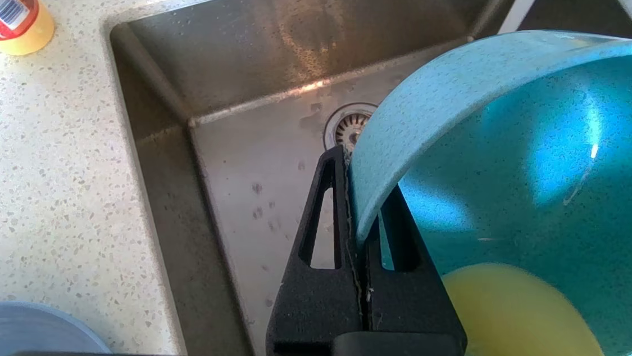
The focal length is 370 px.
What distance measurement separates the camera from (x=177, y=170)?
0.386 meters

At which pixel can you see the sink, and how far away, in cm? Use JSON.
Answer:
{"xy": [255, 153], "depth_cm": 50.0}

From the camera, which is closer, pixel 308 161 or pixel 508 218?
pixel 508 218

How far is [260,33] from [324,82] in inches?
5.79

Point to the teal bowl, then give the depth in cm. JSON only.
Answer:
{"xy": [541, 153], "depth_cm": 14.5}

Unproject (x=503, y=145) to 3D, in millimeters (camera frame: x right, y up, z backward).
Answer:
(76, 13, -147)

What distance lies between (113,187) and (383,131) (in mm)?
246

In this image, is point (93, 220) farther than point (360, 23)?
No

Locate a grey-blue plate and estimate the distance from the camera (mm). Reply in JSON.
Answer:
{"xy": [19, 333], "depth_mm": 231}

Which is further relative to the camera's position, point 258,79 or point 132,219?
point 258,79

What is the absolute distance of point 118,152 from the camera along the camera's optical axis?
28.1 centimetres

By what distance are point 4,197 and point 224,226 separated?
0.806 ft

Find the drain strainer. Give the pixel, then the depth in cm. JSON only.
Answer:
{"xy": [345, 129], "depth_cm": 52.1}

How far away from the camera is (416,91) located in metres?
0.097

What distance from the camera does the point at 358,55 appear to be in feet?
1.556

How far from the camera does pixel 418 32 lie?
1.570ft

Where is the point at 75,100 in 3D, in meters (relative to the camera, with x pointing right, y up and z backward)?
(-0.196, 0.063, -0.292)

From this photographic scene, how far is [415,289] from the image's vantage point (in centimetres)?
7.9

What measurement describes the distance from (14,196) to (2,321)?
8.8cm

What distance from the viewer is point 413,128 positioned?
0.084 metres

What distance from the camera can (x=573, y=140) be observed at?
0.139 m
